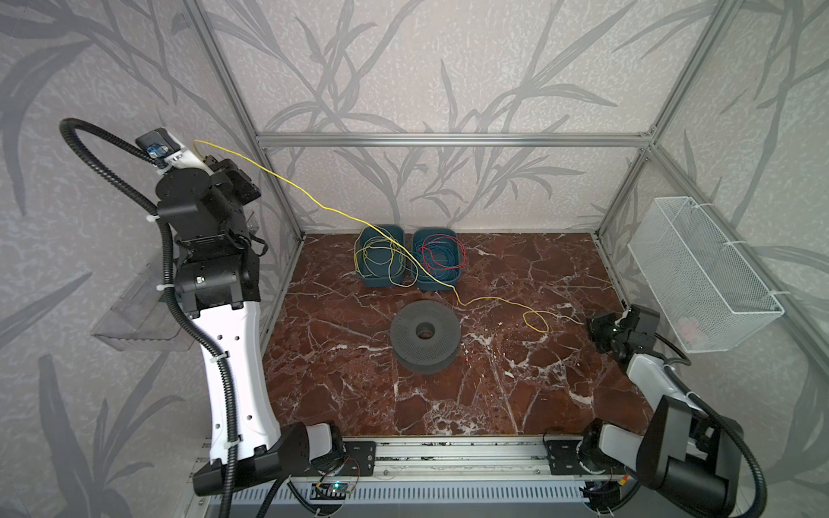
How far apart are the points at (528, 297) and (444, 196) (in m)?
0.466
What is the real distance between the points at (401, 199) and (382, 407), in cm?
69.8
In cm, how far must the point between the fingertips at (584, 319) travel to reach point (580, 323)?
2.2
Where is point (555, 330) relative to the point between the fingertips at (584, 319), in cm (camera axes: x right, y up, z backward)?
-5.6, -4.9, -7.0
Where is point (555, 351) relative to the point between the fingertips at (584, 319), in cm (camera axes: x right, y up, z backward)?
-7.0, -10.1, -3.0
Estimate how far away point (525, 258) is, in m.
1.158
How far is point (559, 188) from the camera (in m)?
1.144
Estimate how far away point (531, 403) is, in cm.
84.0
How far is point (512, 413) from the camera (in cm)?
82.2
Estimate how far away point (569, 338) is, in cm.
96.0
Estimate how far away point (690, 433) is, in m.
0.457
